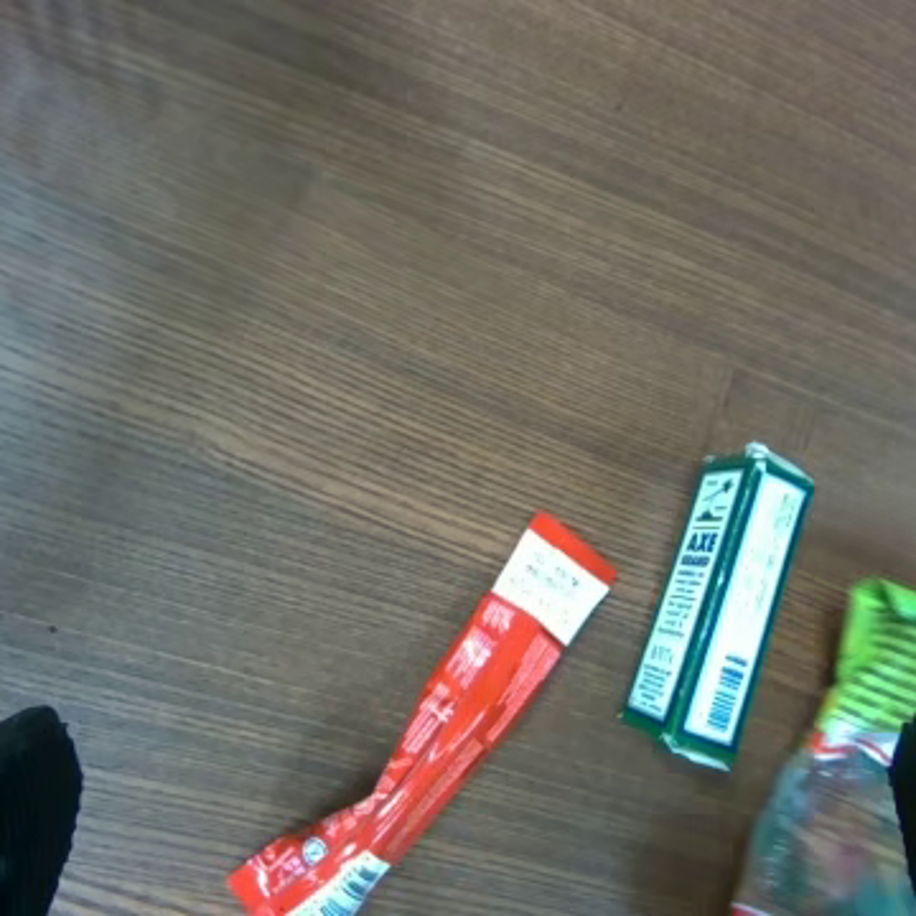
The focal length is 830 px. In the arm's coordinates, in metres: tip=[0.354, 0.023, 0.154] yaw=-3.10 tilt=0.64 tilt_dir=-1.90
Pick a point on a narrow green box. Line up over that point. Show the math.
Narrow green box: pixel (688, 698)
Where the gripper would land: (345, 639)
Error right in the image ≈ 0.102 m
Error up in the image ≈ -0.017 m
Image right, in the arm's axes = (cos(yaw), sin(yaw)) = (cos(-3.10), sin(-3.10)) = (-0.999, -0.042)
Image up, in the arm's axes = (-sin(yaw), cos(yaw)) = (0.042, -0.999)
Move = error right · image right + error up · image up = 0.102 · (-0.999, -0.042) + (-0.017) · (0.042, -0.999) = (-0.103, 0.013) m
New position = tip + move = (0.354, 0.023) + (-0.103, 0.013) = (0.251, 0.036) m
Length of the move = √((-0.103)² + 0.013²) = 0.104 m
Already lined up (within 0.02 m)? 0.104 ≥ 0.02, so no
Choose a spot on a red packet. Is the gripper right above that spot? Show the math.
Red packet: pixel (316, 868)
Where the gripper would land: (345, 639)
Error right in the image ≈ -0.007 m
Error up in the image ≈ -0.065 m
Image right, in the arm's axes = (cos(yaw), sin(yaw)) = (cos(-3.10), sin(-3.10)) = (-0.999, -0.042)
Image up, in the arm's axes = (-sin(yaw), cos(yaw)) = (0.042, -0.999)
Move = error right · image right + error up · image up = -0.007 · (-0.999, -0.042) + (-0.065) · (0.042, -0.999) = (0.004, 0.065) m
New position = tip + move = (0.354, 0.023) + (0.004, 0.065) = (0.358, 0.088) m
Length of the move = √(0.004² + 0.065²) = 0.065 m
Lined up (within 0.02 m)? 0.065 ≥ 0.02, so no
